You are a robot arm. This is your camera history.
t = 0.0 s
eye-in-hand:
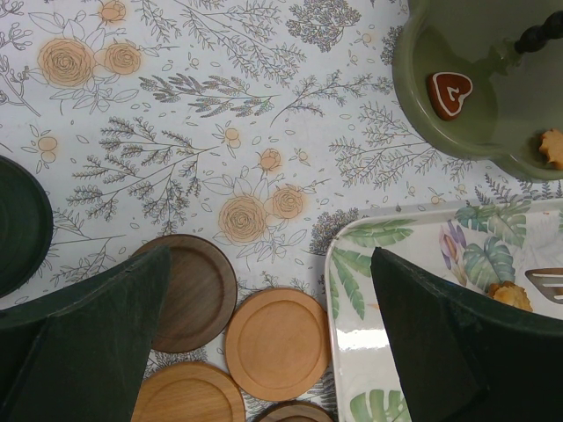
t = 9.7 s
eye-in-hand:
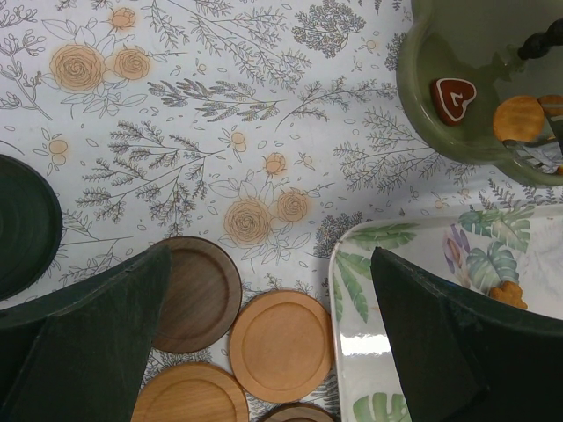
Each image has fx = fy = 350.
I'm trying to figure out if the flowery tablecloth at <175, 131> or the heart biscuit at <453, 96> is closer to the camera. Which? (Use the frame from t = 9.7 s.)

the flowery tablecloth

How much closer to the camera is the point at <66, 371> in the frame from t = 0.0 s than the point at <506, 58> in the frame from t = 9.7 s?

28.2 cm

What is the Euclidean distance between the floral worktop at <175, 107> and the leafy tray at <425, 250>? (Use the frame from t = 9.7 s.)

~25.4 cm

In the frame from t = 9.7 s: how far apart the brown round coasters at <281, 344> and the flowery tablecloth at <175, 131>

~19.5 cm

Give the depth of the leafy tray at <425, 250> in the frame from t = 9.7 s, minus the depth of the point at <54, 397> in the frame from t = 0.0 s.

24.4 cm

